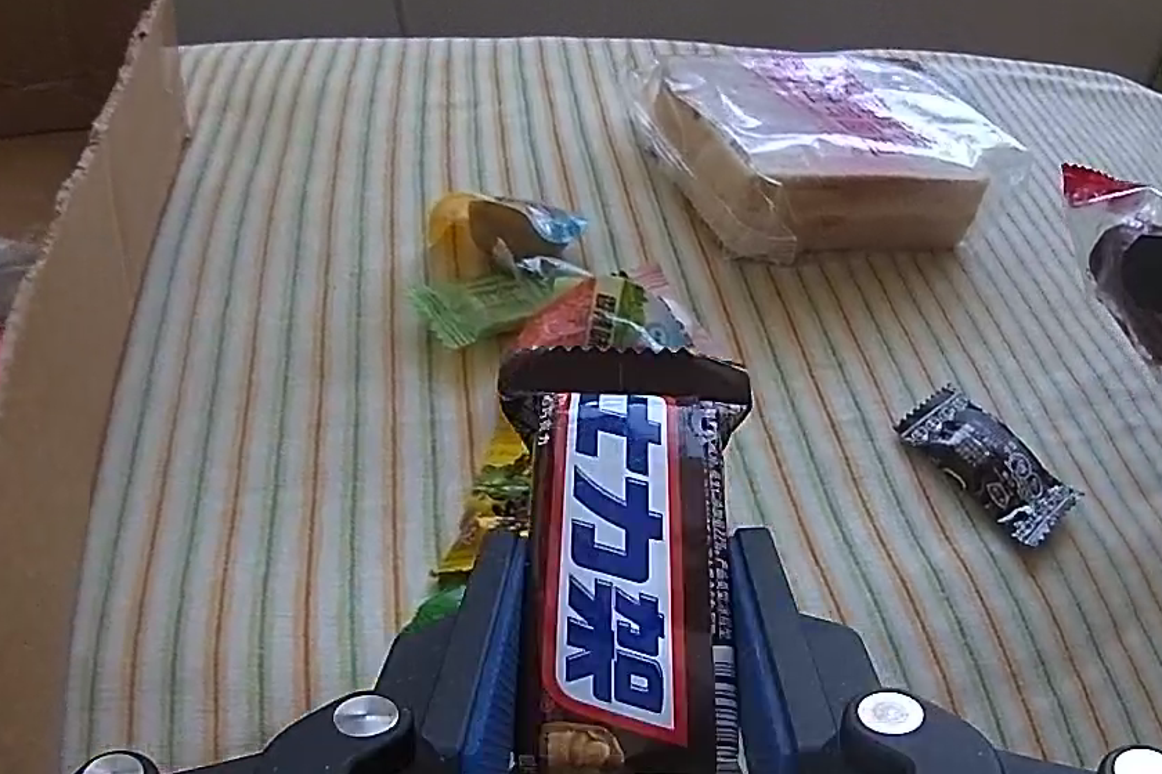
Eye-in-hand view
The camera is 160mm above the table.
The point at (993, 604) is 0mm above the table.
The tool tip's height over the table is 45mm.
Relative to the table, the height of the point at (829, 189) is 28mm.
